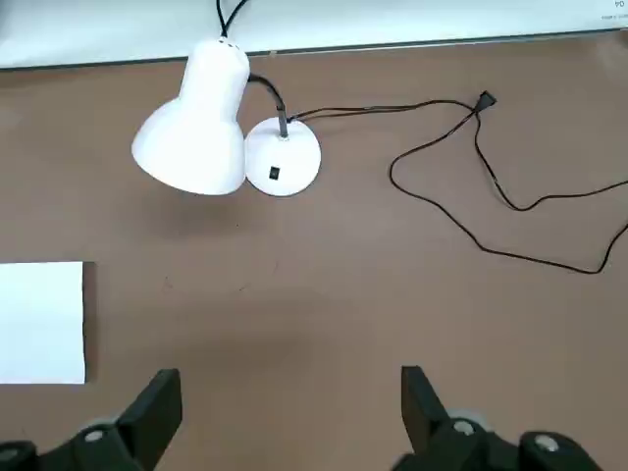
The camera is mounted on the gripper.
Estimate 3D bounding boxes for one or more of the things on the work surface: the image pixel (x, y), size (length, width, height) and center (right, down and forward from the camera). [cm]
1. white desk lamp: [193, 142], [20.1, 12.7, 35.9], [-7.4, -12.1, 49.8] cm

